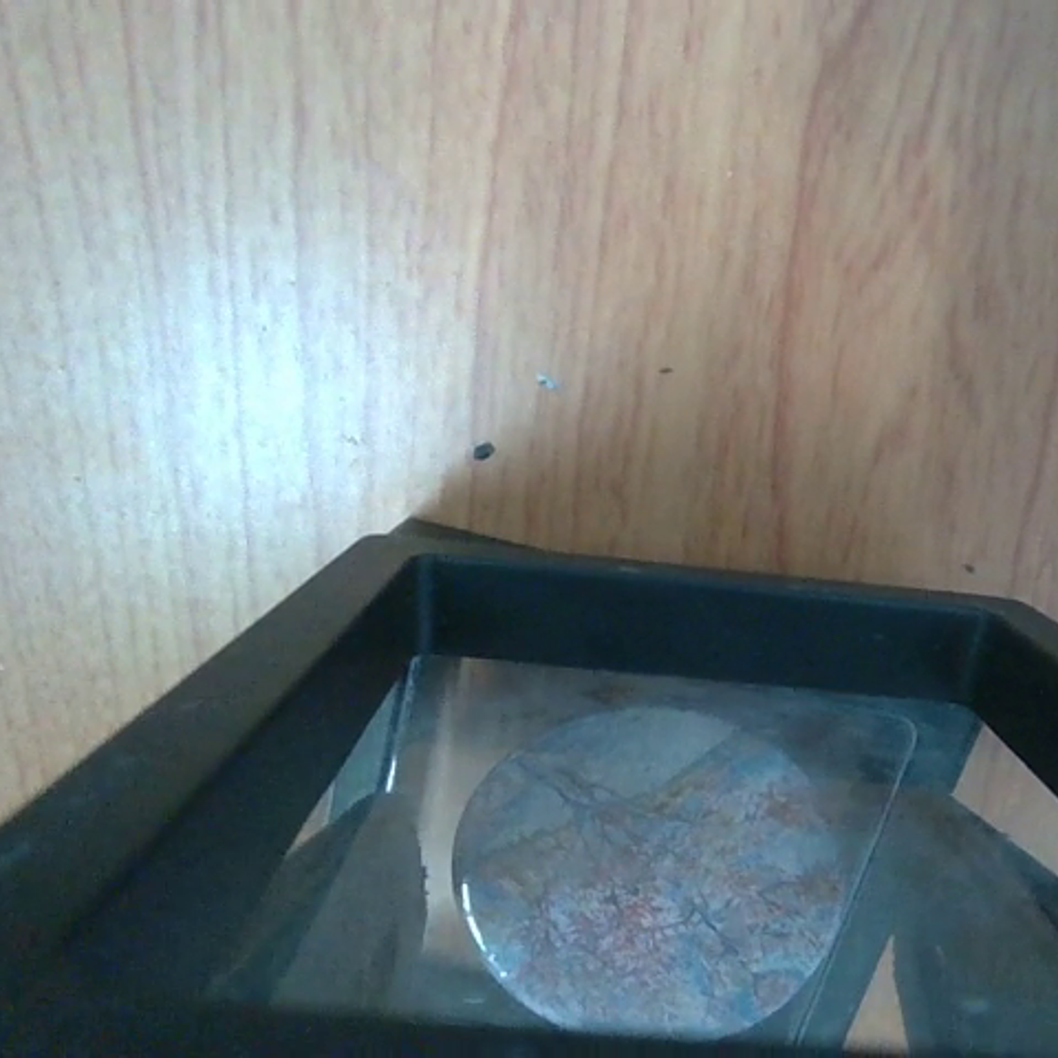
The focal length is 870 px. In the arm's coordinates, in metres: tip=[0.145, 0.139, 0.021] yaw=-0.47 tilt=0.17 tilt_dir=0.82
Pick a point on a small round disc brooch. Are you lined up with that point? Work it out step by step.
Small round disc brooch: at (660, 871)
Where the gripper would land: (652, 843)
Error right in the picture ≈ 0.001 m
Error up in the picture ≈ -0.004 m
Picture right, in the arm's axes = (cos(yaw), sin(yaw)) = (cos(-0.47), sin(-0.47)) = (0.892, -0.453)
Picture up, in the arm's axes = (-sin(yaw), cos(yaw)) = (0.453, 0.892)
Move = error right * picture right + error up * picture up = 0.001 * (0.892, -0.453) + (-0.004) * (0.453, 0.892) = (-0.001, -0.004) m
Goal = tip + move = (0.145, 0.139) + (-0.001, -0.004) = (0.144, 0.135) m
Length of the move = sqrt((-0.001)^2 + (-0.004)^2) = 0.004 m
Lined up (within 0.02 m)? 0.004 < 0.02, so yes
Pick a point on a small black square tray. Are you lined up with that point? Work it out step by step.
Small black square tray: at (693, 602)
Where the gripper would land: (652, 843)
Error right in the picture ≈ 0.004 m
Error up in the picture ≈ 0.029 m
Picture right, in the arm's axes = (cos(yaw), sin(yaw)) = (cos(-0.47), sin(-0.47)) = (0.892, -0.453)
Picture up, in the arm's axes = (-sin(yaw), cos(yaw)) = (0.453, 0.892)
Move = error right * picture right + error up * picture up = 0.004 * (0.892, -0.453) + 0.029 * (0.453, 0.892) = (0.017, 0.024) m
Goal = tip + move = (0.145, 0.139) + (0.017, 0.024) = (0.162, 0.163) m
Length of the move = sqrt(0.017^2 + 0.024^2) = 0.029 m
Lined up (within 0.02 m)? 0.029 >= 0.02, so no
